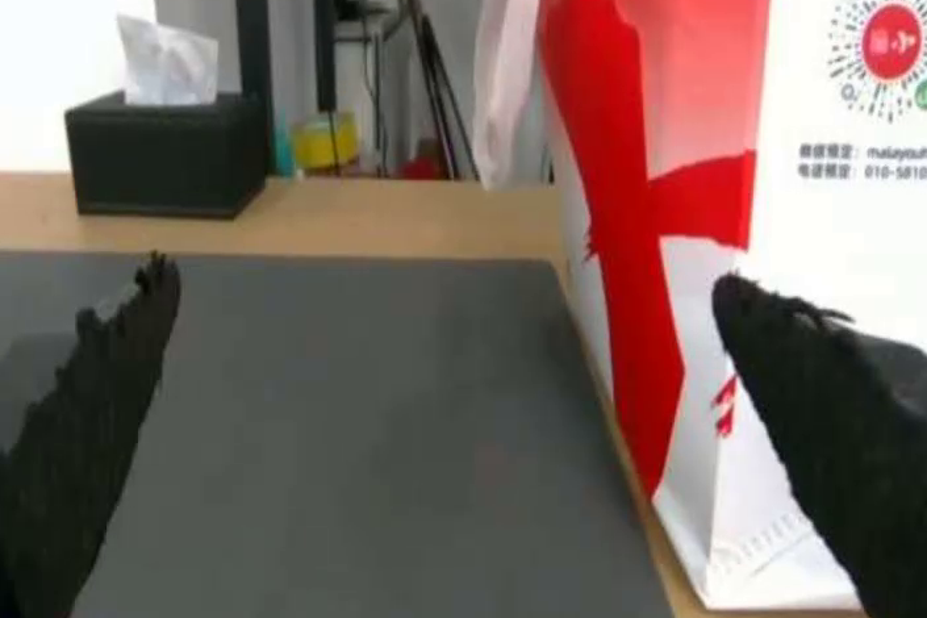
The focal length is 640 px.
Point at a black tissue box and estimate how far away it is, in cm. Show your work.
Pixel: (147, 162)
Edge pixels: (70, 153), (267, 157)
Size in pixels = sqrt((267 - 70)**2 + (157 - 153)**2) = 197 px
Physical size ~ 22.8 cm
Distance = focal length * physical size / size in pixels = 640 * 22.8 / 197 = 74.1 cm
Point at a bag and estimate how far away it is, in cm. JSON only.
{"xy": [769, 0], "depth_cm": 24.4}
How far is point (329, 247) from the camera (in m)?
0.667
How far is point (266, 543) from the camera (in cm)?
34.4
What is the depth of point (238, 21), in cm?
96.4
